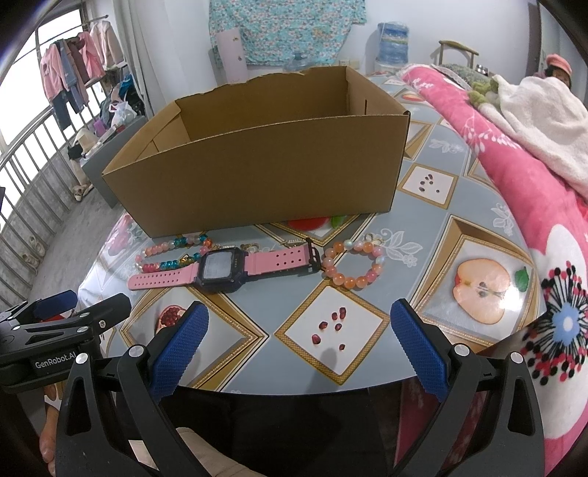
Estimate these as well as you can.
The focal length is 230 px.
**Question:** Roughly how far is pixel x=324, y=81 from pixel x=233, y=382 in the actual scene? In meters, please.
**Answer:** 0.280 m

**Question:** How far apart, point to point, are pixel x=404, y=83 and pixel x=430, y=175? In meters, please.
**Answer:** 0.354 m

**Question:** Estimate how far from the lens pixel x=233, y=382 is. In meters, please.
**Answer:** 0.095 m

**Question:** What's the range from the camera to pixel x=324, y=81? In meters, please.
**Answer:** 0.206 m

